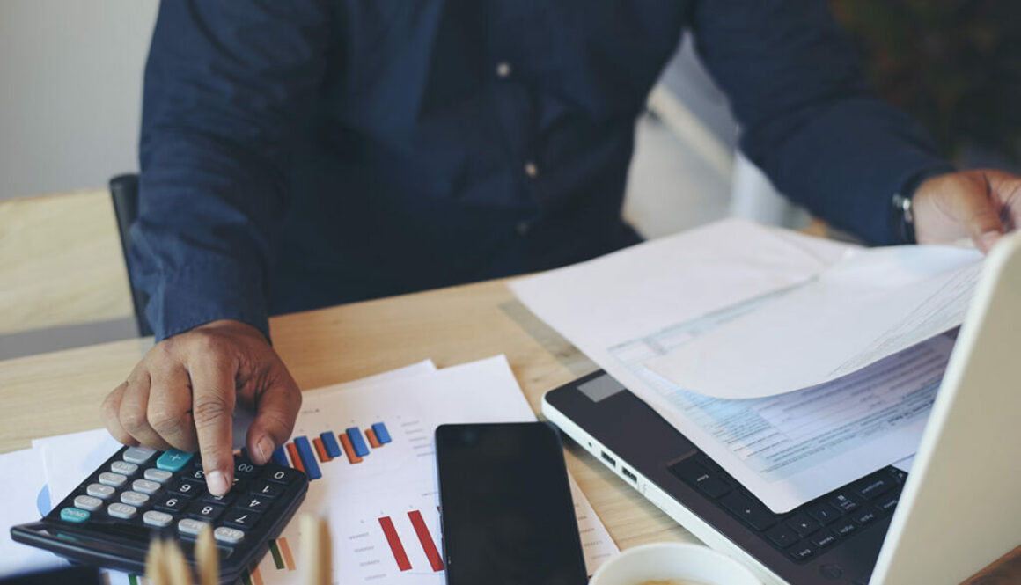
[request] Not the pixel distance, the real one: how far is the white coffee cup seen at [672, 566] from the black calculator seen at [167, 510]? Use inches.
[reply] 10.8
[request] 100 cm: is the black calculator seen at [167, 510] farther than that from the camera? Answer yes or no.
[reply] No
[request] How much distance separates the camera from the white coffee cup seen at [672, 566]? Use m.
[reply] 0.666
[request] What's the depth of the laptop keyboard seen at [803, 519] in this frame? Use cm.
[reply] 72.5
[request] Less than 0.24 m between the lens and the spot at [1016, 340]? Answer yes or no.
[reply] No
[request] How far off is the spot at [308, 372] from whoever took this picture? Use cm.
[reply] 88.2
